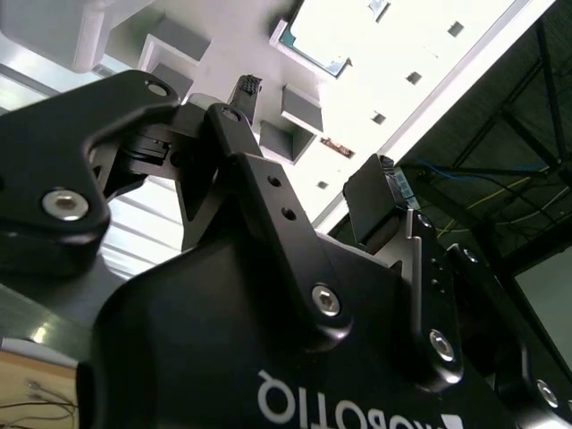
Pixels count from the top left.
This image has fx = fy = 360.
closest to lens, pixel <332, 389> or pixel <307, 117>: pixel <332, 389>
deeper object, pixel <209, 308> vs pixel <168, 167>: pixel <168, 167>
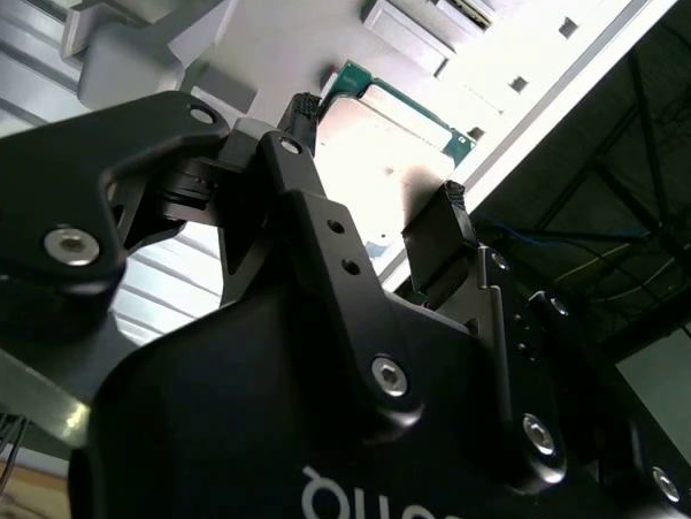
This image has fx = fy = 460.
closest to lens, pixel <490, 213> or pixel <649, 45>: pixel <649, 45>
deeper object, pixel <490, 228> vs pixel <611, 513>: pixel <490, 228>
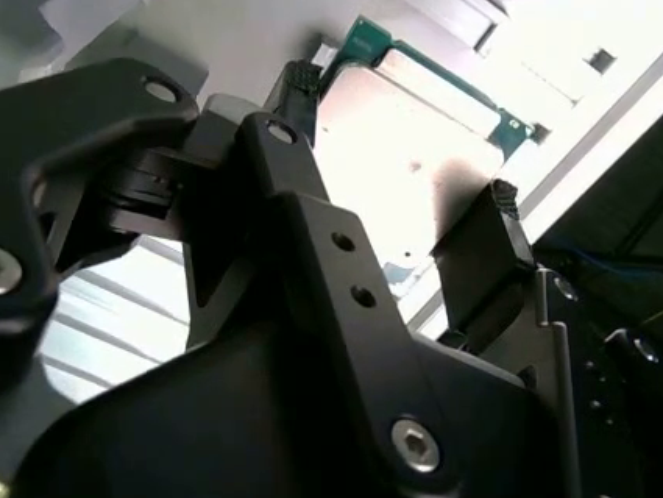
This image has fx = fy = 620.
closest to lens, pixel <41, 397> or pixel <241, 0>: pixel <41, 397>
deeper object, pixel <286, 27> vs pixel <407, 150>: pixel <286, 27>
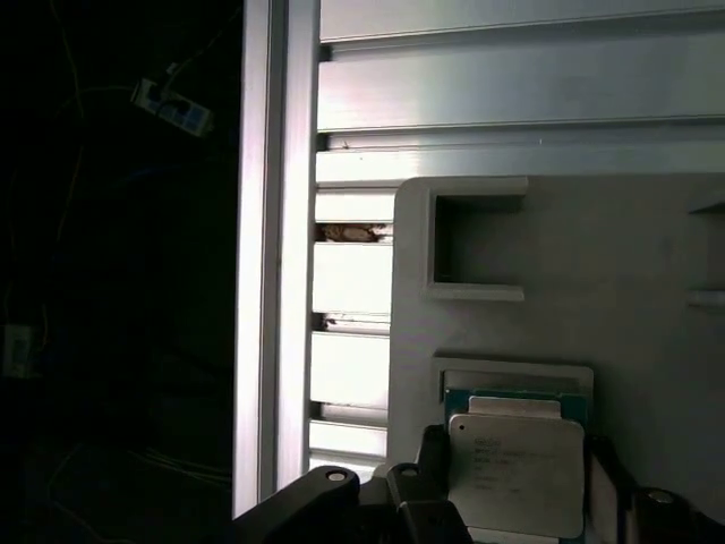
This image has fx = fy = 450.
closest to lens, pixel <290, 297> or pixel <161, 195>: pixel <290, 297>
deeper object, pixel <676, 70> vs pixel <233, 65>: pixel <233, 65>
